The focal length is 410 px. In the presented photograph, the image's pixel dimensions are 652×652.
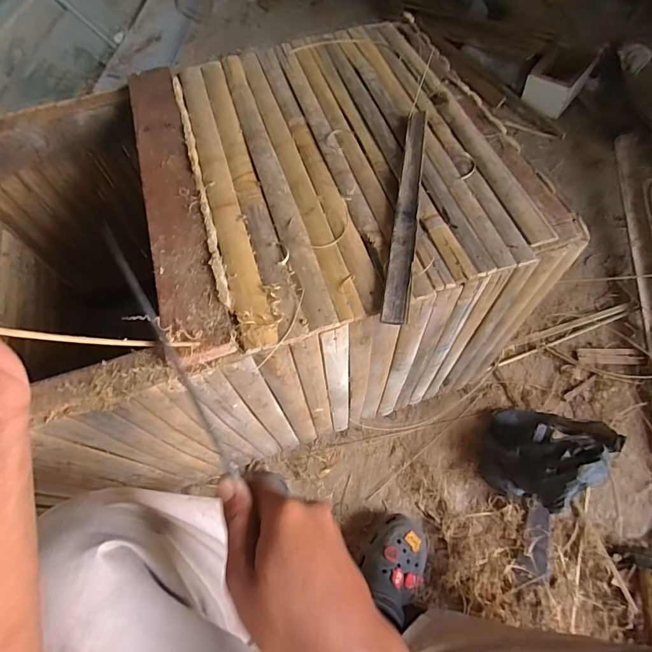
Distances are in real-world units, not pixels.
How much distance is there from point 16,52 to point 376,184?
1321 mm

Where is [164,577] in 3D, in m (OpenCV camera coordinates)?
(-0.120, 0.187, 0.301)

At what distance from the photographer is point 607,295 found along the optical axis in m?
0.88

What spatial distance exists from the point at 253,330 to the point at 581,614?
0.68 metres

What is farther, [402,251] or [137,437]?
[137,437]

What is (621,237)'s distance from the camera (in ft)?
3.12

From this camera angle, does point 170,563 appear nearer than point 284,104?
Yes

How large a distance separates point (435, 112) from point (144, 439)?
512 millimetres

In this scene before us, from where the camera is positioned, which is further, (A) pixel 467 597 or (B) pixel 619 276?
(B) pixel 619 276

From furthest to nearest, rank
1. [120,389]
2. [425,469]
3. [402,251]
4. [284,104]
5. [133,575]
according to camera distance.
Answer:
[425,469] > [284,104] > [402,251] > [120,389] > [133,575]

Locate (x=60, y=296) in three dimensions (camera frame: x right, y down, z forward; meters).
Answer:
(-0.497, -0.055, 0.758)

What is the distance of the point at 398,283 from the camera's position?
379mm

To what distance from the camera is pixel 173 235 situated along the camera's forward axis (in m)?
0.42

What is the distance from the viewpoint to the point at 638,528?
2.209 feet

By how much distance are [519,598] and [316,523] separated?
0.57 m

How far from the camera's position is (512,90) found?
1.26 m

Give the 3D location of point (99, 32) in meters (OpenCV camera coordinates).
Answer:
(-0.764, -0.990, 1.367)

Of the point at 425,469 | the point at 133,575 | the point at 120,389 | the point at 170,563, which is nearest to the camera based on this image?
the point at 133,575

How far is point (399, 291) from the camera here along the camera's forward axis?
0.38 m

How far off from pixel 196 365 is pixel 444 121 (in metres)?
0.40

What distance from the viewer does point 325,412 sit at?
59.2cm

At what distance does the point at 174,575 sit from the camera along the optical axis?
311mm

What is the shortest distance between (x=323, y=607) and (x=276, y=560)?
0.04m
